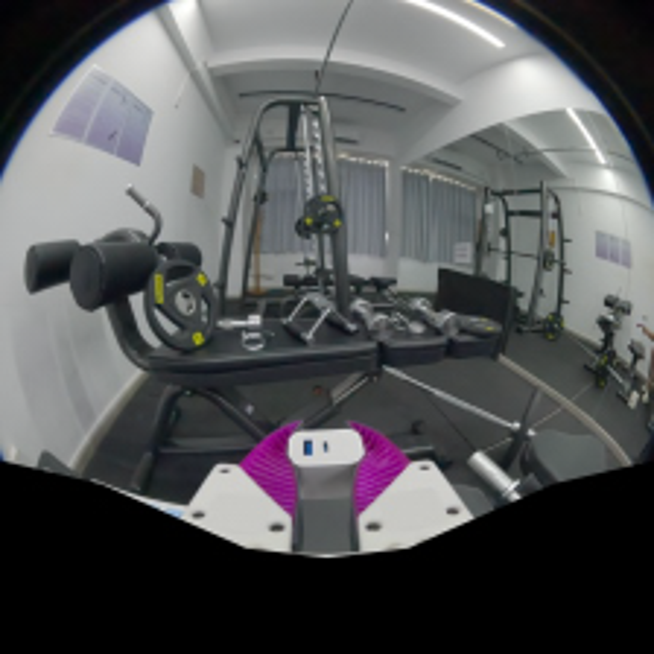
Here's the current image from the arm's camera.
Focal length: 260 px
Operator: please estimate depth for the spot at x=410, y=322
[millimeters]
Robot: That's 838 millimeters.
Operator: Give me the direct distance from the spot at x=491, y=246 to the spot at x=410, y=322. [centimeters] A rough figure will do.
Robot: Around 458 centimeters, point to point.
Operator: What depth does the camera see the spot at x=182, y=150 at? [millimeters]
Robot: Maybe 1569 millimeters.
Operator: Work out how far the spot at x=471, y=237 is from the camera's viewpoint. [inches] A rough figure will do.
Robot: Estimated at 182 inches.
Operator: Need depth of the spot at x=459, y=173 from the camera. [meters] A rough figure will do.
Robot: The depth is 3.83 meters.
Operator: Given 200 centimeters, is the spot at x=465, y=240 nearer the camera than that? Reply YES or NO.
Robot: NO
